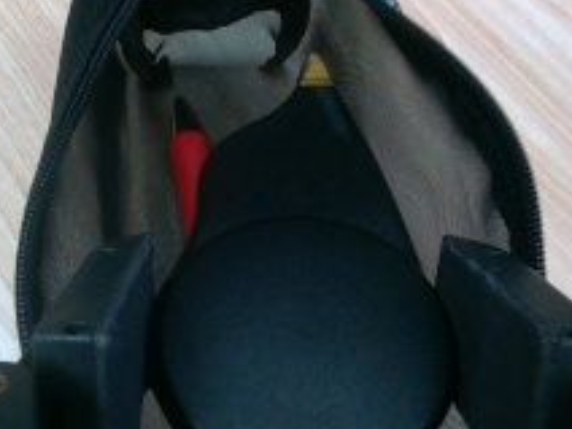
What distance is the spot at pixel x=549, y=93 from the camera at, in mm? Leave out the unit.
226
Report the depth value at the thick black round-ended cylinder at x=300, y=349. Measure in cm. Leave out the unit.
7.8
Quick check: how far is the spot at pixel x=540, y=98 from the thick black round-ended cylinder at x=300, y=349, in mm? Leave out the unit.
182
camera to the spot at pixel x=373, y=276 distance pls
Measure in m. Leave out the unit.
0.084
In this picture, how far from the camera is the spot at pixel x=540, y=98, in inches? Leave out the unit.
8.8
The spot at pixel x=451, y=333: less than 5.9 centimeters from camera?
no
